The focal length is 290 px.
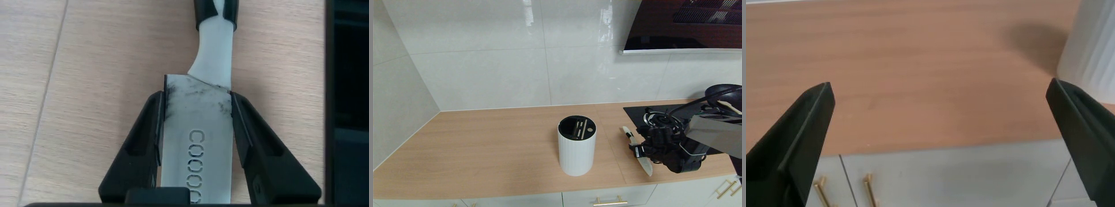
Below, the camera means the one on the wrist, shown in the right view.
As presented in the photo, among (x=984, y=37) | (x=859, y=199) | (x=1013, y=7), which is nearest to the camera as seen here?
(x=859, y=199)

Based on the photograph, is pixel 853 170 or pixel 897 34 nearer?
pixel 853 170

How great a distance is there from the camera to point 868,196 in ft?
1.601

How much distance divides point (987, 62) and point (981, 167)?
0.698 ft

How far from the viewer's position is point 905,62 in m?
0.579

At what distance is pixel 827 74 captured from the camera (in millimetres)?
546

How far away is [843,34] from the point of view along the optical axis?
0.669 meters

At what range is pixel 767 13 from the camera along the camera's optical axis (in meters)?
0.764

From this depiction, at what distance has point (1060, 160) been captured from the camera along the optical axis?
1.652ft

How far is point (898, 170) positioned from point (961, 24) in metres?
0.416

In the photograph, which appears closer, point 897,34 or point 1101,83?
point 1101,83

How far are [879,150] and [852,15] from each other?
476mm

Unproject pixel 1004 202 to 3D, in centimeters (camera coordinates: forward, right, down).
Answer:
(59.7, 15.1, 20.5)

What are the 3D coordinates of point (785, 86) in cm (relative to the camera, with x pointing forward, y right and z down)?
(51.6, -26.6, -3.0)

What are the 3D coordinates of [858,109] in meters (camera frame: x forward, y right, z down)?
(0.469, -0.120, 0.011)

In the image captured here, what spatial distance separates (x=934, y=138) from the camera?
42.6cm

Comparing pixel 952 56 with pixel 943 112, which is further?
pixel 952 56

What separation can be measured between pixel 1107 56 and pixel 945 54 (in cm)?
28.7

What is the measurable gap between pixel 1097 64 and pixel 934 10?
1.465 feet

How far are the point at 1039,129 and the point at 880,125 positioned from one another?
9.52 inches

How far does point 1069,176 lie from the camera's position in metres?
0.551

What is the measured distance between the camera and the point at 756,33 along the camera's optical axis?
2.221ft

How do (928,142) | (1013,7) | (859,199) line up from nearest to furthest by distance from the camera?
(928,142) → (859,199) → (1013,7)
